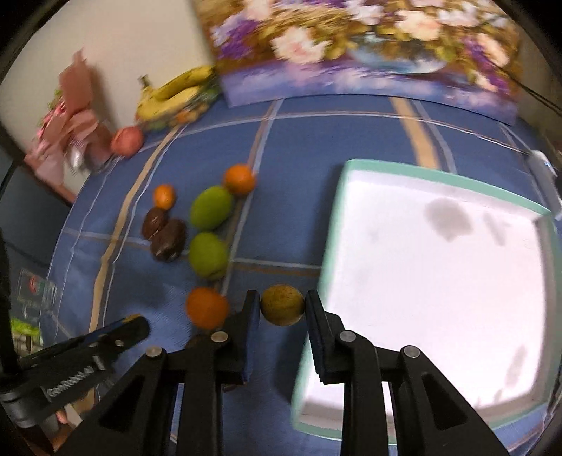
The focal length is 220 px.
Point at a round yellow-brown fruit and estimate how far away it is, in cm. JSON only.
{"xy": [281, 304], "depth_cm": 11.1}
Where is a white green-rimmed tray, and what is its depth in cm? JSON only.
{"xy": [443, 263], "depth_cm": 14.9}
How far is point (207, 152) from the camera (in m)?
0.289
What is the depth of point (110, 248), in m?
0.267
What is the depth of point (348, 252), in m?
0.178
